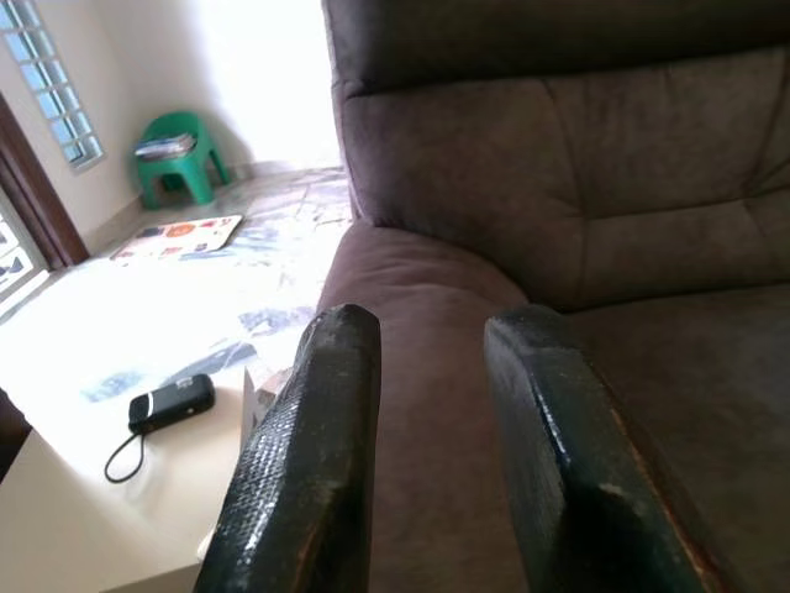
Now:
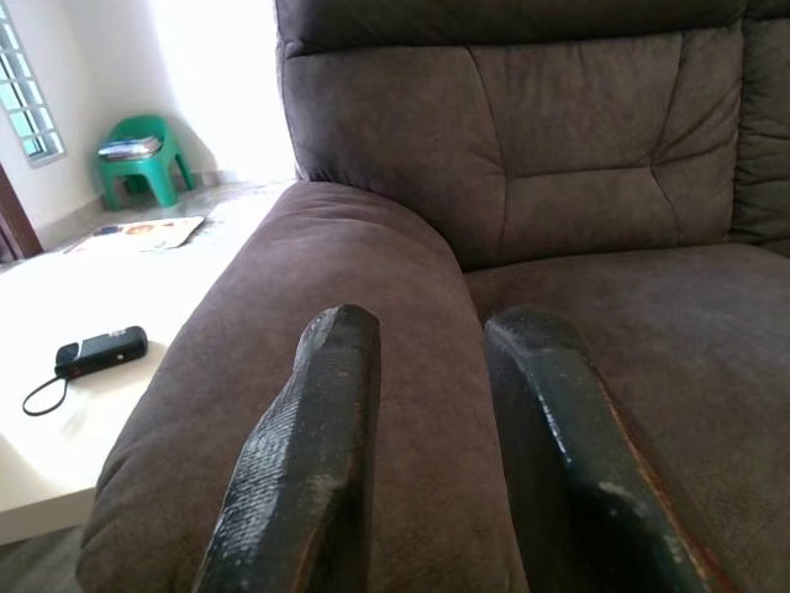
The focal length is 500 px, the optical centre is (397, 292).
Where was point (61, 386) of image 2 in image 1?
[137, 445]
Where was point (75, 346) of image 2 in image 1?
[146, 399]
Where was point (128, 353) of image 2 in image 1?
[198, 406]
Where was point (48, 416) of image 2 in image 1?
[130, 482]
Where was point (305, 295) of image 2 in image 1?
[409, 420]
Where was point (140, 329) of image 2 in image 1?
[205, 377]
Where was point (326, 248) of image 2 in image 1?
[414, 339]
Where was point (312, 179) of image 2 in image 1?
[377, 225]
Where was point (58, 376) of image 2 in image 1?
[134, 433]
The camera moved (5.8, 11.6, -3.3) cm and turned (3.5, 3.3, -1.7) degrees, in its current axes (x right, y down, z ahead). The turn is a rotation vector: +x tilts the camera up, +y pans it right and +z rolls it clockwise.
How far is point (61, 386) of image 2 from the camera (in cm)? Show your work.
In image 1: (137, 445)
Lens distortion: small
Corrected for the turn = (137, 445) rotated by (-3.5, -3.3, 1.7) degrees = (88, 476)
Shift in y = 476 - 386 = 90 px
Pixels from centre = 476 - 292 = 184 px
Depth = (focal length × move down - pixels from centre × move ahead) / shift = (500 × 11.6 - 184 × (-3.3)) / 90 = (5800 - (-607.2)) / 90 = 6407.2 / 90 = 71.2 cm
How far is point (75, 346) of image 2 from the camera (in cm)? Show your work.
In image 1: (146, 399)
Lens distortion: small
Corrected for the turn = (146, 399) rotated by (-3.5, -3.3, 1.7) degrees = (101, 427)
Shift in y = 427 - 346 = 81 px
Pixels from centre = 427 - 292 = 135 px
Depth = (focal length × move down - pixels from centre × move ahead) / shift = (500 × 11.6 - 135 × (-3.3)) / 81 = (5800 - (-445.5)) / 81 = 6245.5 / 81 = 77.1 cm
